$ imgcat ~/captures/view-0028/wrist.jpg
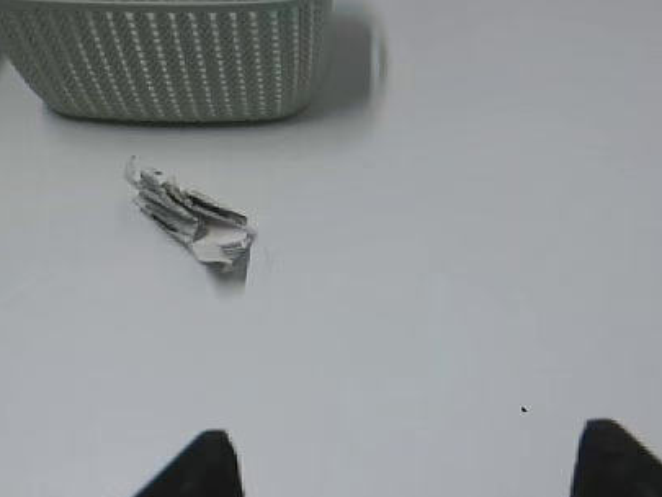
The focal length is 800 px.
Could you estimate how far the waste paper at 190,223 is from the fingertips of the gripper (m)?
Roughly 0.349 m
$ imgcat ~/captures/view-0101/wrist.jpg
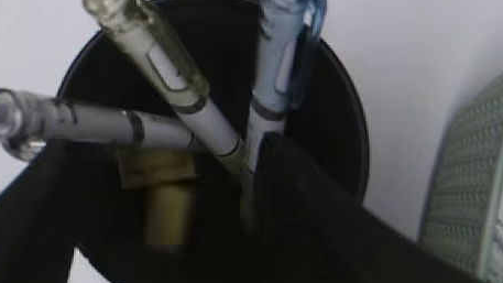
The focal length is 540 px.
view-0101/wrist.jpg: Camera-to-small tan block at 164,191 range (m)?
Roughly 0.187 m
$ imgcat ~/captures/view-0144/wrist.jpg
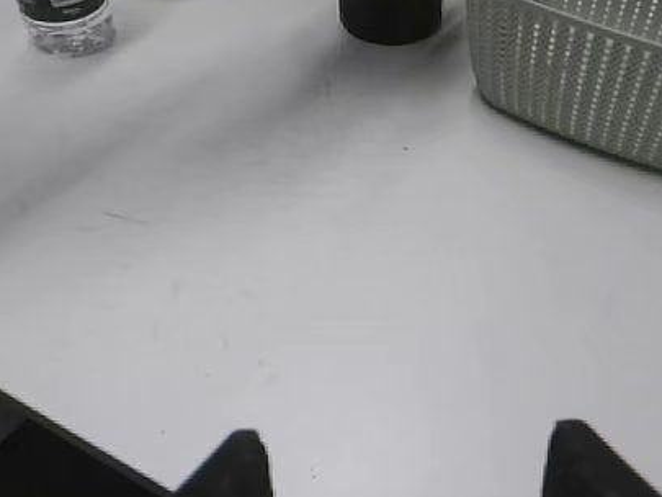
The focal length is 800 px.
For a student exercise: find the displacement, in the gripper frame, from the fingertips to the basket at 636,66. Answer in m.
Right by 0.132 m, then up by 0.017 m, then forward by 0.360 m
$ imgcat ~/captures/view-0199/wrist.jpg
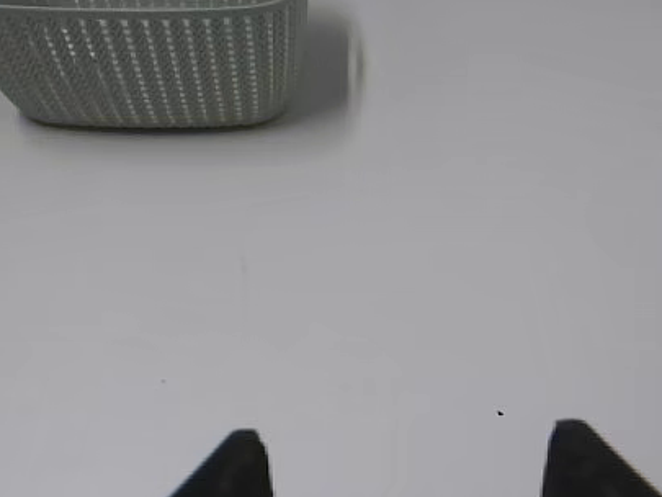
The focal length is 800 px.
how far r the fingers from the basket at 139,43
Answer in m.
Roughly 0.395 m
